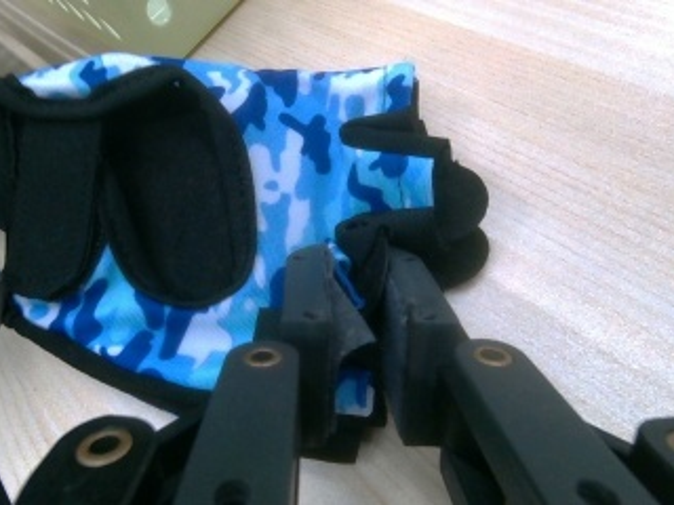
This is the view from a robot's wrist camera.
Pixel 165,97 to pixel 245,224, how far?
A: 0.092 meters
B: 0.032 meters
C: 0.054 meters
B
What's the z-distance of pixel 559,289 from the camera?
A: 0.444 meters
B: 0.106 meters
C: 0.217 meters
B
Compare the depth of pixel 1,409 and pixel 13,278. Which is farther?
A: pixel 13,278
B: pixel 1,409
B
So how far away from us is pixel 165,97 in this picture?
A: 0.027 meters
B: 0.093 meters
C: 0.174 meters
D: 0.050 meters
B
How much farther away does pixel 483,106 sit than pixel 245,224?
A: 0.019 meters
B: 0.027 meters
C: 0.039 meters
C
